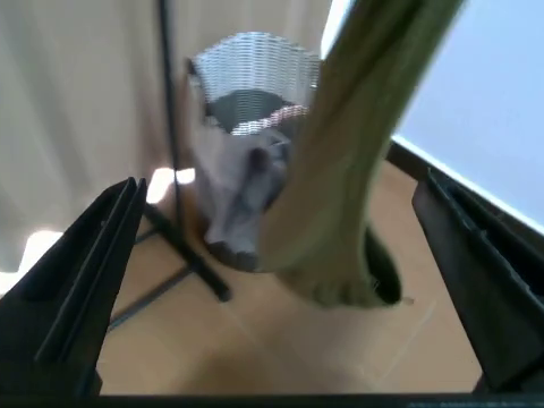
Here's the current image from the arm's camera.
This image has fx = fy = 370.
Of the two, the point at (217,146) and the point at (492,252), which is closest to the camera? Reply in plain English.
Comparing how far the point at (217,146) and the point at (492,252) are from the camera, the nearer is the point at (492,252).
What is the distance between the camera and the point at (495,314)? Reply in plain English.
The camera sees the point at (495,314) at a depth of 5.5 inches.
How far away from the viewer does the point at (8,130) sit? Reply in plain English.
The depth at the point at (8,130) is 26.1 inches.
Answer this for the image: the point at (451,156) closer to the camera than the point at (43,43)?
Nope.
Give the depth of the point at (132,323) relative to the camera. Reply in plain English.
From the viewpoint of this photo, the point at (132,323) is 34.2 inches away.
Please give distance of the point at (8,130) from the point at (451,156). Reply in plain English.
The distance separating the point at (8,130) and the point at (451,156) is roughly 49.6 inches.
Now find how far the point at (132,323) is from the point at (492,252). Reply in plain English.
The distance of the point at (492,252) from the point at (132,323) is about 34.4 inches.
